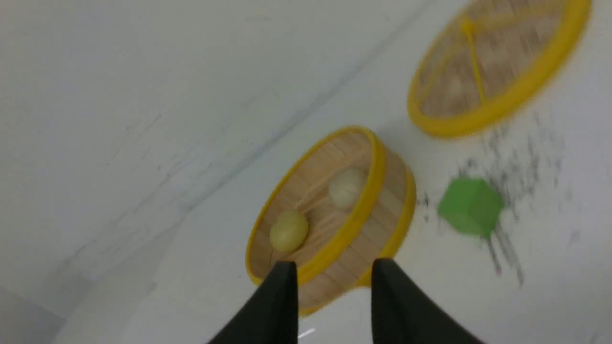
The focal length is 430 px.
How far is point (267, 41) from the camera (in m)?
0.794
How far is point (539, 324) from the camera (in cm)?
29.2
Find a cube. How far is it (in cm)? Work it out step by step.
Position in the image: (470, 207)
Opposite edges: (446, 192), (498, 220)
Size in pixels = √((498 - 446)² + (220 - 192)²) = 59 px
Real size ≈ 4.8 cm
Depth = focal length · real size / size in pixels = 430 · 4.8 / 59 = 35.0 cm
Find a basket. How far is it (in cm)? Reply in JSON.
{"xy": [357, 235], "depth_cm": 41.6}
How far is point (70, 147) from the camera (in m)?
1.000
